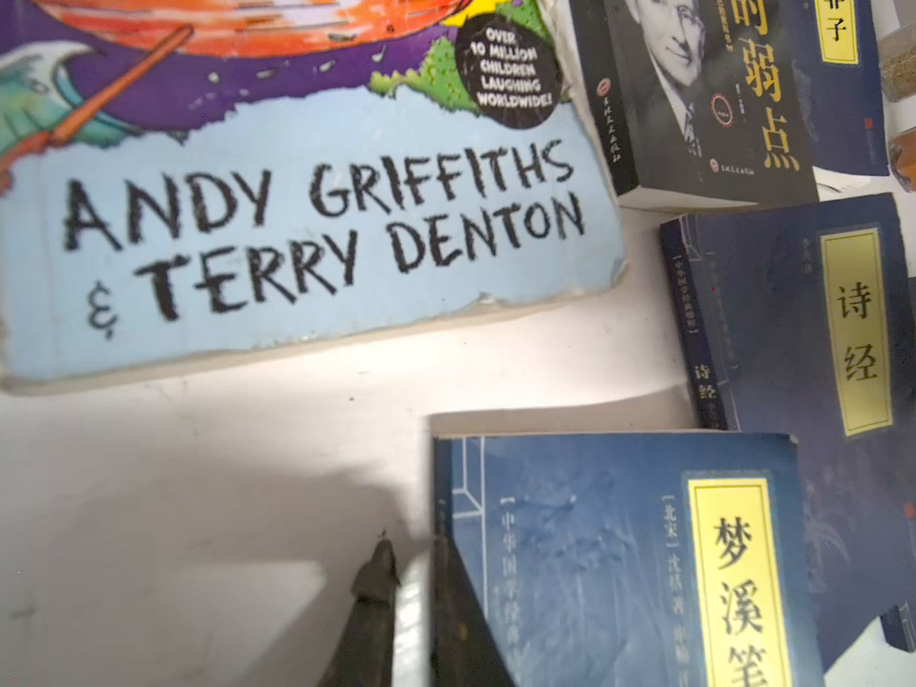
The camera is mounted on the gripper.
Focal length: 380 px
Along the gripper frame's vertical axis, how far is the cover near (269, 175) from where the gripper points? Move 81 millimeters up.
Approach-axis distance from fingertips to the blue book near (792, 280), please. Around 107 millimeters forward.
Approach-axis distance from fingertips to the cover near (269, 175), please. Around 21 millimeters forward.
